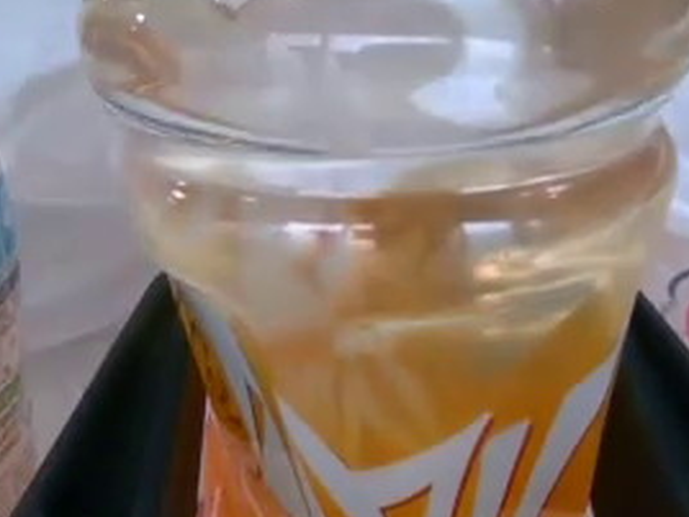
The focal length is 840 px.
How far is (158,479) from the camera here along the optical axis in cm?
8.6

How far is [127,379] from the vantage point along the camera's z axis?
9.9 cm

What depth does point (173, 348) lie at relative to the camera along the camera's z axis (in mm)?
104

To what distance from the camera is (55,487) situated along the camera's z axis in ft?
0.273

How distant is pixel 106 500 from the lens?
0.280 ft

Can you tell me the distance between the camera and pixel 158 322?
0.106 metres
